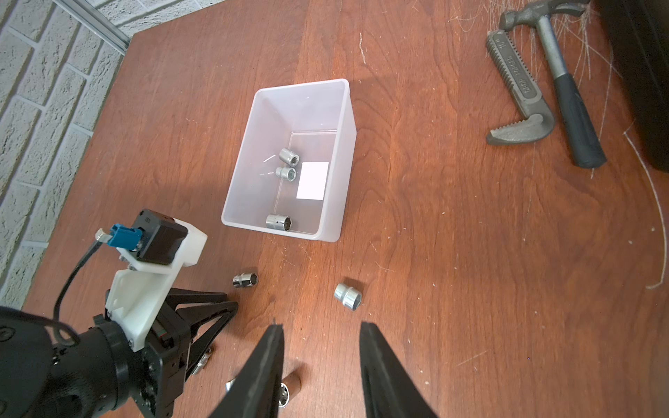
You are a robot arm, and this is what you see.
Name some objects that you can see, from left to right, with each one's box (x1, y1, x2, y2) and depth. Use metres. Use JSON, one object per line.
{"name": "white plastic bin", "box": [222, 79, 356, 242], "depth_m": 0.288}
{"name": "metal socket", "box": [233, 273, 258, 288], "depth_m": 0.274}
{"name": "metal socket", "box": [266, 214, 292, 231], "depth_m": 0.270}
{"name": "metal socket", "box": [275, 167, 297, 182], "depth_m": 0.291}
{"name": "metal socket", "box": [279, 148, 300, 168], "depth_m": 0.295}
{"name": "metal socket", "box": [279, 372, 301, 408], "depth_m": 0.221}
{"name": "white paper square", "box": [297, 162, 329, 200], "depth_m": 0.289}
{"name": "metal socket", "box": [334, 283, 362, 311], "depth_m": 0.220}
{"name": "gray metal hooked tool", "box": [487, 30, 555, 145], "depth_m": 0.204}
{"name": "hammer", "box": [500, 0, 607, 168], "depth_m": 0.187}

